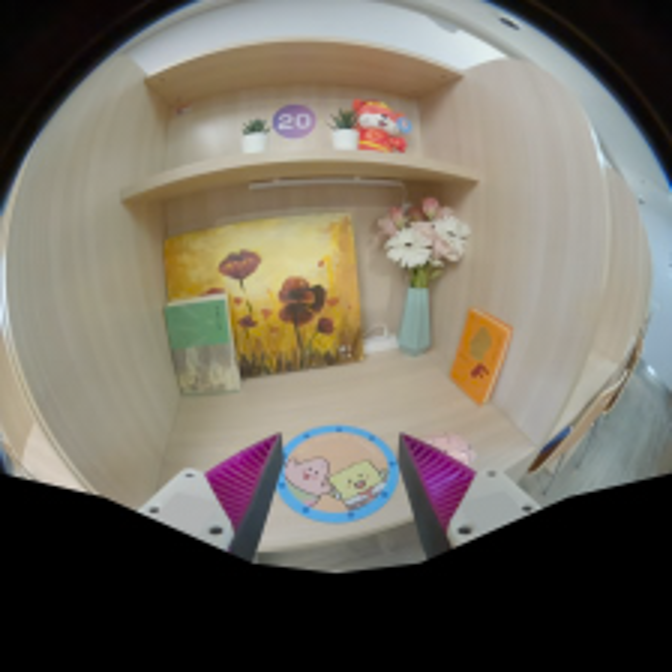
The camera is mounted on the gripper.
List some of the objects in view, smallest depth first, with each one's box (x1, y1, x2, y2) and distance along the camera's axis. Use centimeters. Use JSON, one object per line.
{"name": "small potted plant", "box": [243, 120, 270, 153], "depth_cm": 37.4}
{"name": "pink object", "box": [423, 435, 477, 465], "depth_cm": 39.1}
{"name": "small potted plant", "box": [330, 108, 360, 150], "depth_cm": 40.1}
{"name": "pink object", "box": [285, 456, 330, 495], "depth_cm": 40.5}
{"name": "round blue cartoon mat", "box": [279, 426, 399, 522], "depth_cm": 41.2}
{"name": "red figurine", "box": [354, 99, 405, 153], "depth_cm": 48.2}
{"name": "orange book", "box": [450, 309, 513, 405], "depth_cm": 50.6}
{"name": "purple round sign", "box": [273, 105, 315, 138], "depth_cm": 51.2}
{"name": "green book", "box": [165, 294, 240, 396], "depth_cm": 57.3}
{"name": "yellow flower painting", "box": [165, 213, 363, 378], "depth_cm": 63.4}
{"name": "teal vase", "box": [399, 288, 432, 357], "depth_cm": 69.4}
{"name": "white power strip", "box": [363, 333, 399, 354], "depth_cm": 77.2}

